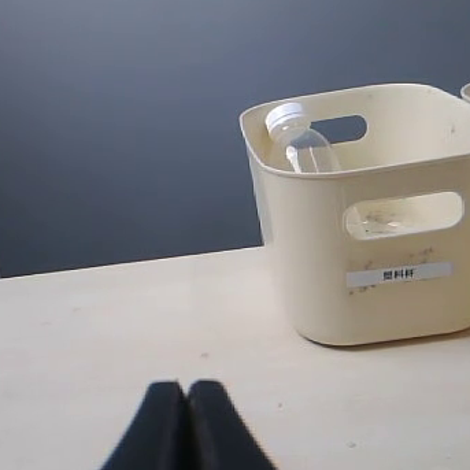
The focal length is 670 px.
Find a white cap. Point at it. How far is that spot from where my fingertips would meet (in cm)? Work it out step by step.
Where the fingertips would meet: at (186, 433), depth ≈ 12.0 cm
White cap: at (291, 111), depth ≈ 63.4 cm
Forward = object depth − fingertip depth = 63.4 − 12.0 = 51.4 cm
Right of the fingertips ≈ 10.6 cm
Down from the fingertips ≈ -16.5 cm
Total distance = √(forward² + right² + down²) = √(51.4² + 10.6² + (-16.5)²) = 55.0 cm
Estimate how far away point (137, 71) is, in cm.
98.3
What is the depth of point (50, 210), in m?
1.070
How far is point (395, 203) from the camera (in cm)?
69.3
